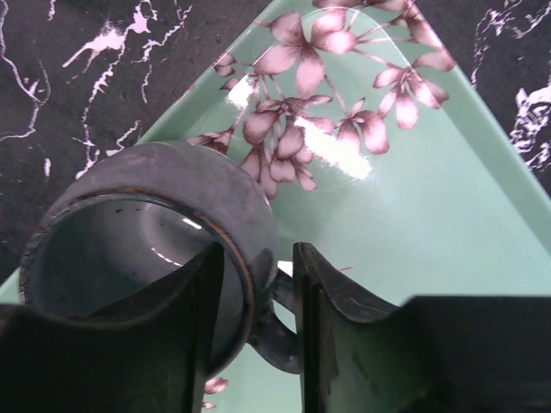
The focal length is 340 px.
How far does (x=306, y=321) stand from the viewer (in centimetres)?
10.4

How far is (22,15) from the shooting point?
16.7cm

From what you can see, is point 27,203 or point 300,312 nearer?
point 300,312

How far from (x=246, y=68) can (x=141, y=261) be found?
112mm

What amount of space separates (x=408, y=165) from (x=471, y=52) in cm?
6.7

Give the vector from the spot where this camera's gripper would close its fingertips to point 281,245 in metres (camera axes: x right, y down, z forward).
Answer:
(0.012, 0.005, 0.054)

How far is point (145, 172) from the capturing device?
11.3 centimetres

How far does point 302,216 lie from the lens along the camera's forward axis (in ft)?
0.651

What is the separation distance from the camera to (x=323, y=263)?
112 millimetres

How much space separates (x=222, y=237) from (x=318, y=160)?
3.82 inches

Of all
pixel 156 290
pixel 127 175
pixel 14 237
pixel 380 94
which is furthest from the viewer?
pixel 14 237

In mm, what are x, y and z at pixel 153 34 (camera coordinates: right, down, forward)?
(-62, -89, 171)

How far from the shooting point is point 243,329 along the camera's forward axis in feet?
0.384

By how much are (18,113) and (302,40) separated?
157 mm

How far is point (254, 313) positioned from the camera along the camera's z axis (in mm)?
117

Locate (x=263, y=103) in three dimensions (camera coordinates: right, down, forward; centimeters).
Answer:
(-0.6, -5.6, 17.9)

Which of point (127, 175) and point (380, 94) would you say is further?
point (380, 94)

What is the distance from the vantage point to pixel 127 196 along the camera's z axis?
0.341 feet

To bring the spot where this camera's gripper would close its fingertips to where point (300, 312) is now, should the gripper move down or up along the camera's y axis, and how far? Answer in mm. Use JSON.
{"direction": "down", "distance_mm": 20}

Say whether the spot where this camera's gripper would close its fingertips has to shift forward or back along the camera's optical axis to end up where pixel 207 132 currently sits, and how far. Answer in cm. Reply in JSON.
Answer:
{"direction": "forward", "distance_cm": 3.3}

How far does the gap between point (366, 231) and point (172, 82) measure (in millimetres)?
137

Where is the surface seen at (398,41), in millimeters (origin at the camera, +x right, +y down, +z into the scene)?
(61, -84, 169)

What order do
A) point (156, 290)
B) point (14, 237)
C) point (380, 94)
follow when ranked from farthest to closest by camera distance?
point (14, 237), point (380, 94), point (156, 290)

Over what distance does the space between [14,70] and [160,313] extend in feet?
0.595

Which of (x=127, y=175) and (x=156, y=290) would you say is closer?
(x=156, y=290)

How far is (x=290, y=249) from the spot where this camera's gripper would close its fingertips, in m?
0.058

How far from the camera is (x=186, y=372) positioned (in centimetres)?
8.2
